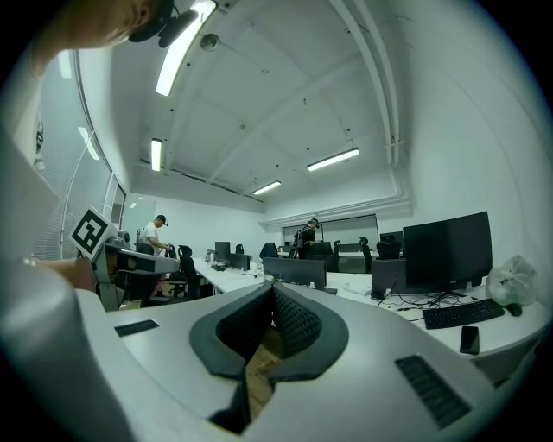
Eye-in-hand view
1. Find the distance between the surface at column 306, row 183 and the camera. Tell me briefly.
Roughly 4.61 meters from the viewpoint.
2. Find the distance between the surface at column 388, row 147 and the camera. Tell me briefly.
Roughly 1.88 meters from the viewpoint.
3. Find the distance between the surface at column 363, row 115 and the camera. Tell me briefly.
Roughly 1.86 meters from the viewpoint.
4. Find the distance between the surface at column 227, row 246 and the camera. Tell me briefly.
Roughly 2.06 meters from the viewpoint.
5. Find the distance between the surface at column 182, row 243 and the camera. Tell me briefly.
Roughly 3.38 meters from the viewpoint.
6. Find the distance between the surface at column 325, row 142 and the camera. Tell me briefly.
Roughly 2.79 meters from the viewpoint.
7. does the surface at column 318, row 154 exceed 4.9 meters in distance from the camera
nope
